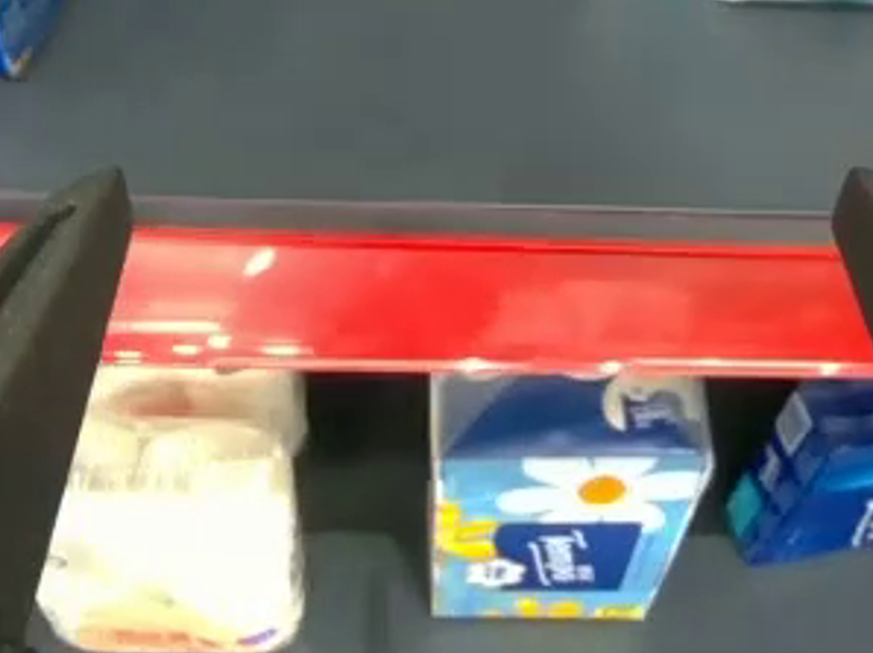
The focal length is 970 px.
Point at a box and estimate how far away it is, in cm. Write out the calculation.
Position in the image: (572, 458)
Edge pixels: (435, 497), (695, 497)
Apparent size = 695 - 435 = 260 px
Actual size ≈ 13.2 cm
Distance = focal length * actual size / apparent size = 970 * 13.2 / 260 = 49.2 cm
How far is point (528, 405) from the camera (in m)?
0.483
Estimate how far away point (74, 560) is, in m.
0.515
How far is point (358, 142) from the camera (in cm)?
29.4
